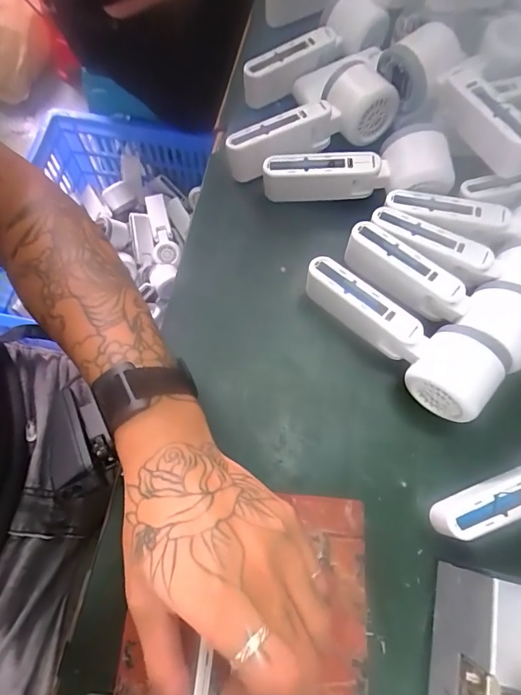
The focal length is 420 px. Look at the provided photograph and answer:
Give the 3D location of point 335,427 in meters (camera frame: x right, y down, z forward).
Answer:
(0.060, 0.064, 0.334)

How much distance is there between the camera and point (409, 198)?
14.07 inches

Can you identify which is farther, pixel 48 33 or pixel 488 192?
pixel 48 33

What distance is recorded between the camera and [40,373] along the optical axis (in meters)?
0.464

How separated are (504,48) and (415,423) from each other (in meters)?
0.357

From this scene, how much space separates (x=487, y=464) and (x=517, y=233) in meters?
0.190

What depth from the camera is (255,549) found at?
0.207m

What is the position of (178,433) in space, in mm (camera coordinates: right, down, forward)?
(-50, 52, 253)

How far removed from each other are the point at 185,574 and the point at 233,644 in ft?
0.116

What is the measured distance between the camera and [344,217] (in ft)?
1.329

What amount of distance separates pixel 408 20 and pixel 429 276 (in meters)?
0.255

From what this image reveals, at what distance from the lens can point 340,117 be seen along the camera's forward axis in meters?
0.380

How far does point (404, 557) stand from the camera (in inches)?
11.96

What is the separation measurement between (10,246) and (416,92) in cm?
36.6

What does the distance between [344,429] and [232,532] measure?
151mm

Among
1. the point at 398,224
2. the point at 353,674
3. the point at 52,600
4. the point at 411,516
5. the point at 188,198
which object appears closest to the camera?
the point at 353,674

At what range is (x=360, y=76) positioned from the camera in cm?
36.5

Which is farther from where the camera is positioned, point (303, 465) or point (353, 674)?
point (303, 465)

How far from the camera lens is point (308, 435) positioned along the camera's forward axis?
1.086 ft

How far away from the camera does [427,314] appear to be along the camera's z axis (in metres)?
0.351

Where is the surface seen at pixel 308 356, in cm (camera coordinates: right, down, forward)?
(4.0, 0.8, 35.3)

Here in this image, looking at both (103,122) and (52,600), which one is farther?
(103,122)

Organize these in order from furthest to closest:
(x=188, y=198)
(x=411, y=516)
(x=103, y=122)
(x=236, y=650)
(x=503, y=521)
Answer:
(x=188, y=198)
(x=103, y=122)
(x=411, y=516)
(x=503, y=521)
(x=236, y=650)
